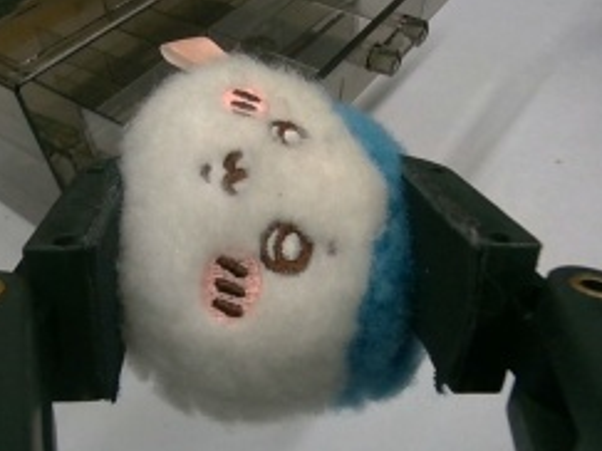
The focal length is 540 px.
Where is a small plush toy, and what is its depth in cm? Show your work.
Location: (266, 246)
Endpoints: (123, 239), (404, 213)
Size in pixels = √((404 - 123)² + (239 - 213)²) = 282 px
True size ≈ 5.0 cm
Depth = focal length · true size / size in pixels = 540 · 5.0 / 282 = 9.6 cm
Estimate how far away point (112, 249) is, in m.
0.09
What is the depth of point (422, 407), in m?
0.20
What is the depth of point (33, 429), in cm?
5.4
